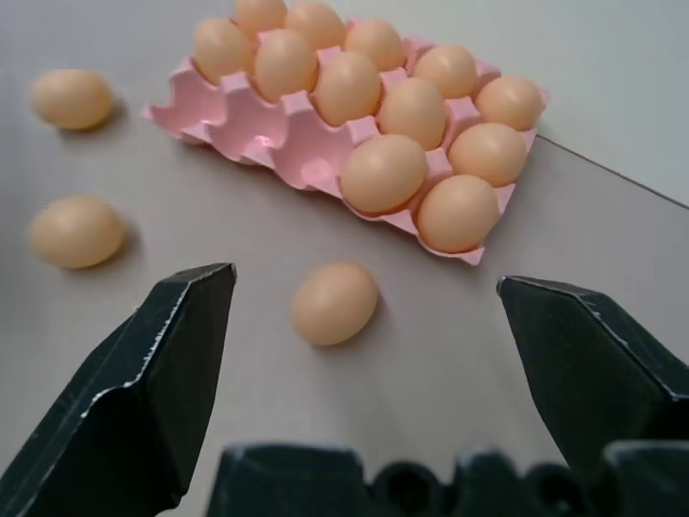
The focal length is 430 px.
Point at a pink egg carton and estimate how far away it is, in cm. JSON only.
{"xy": [283, 137], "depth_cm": 26.5}
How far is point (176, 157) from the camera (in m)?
0.289
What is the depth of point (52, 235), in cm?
22.7
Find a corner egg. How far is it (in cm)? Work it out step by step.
Pixel: (458, 212)
Edge pixels: (431, 248), (482, 180)
Apparent size = √((482 − 431)² + (248 − 180)²) = 85 px
Actual size ≈ 4.5 cm
Distance from the camera = focal length × actual size / apparent size = 430 × 4.5 / 85 = 22.8 cm
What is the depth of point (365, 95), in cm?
25.5
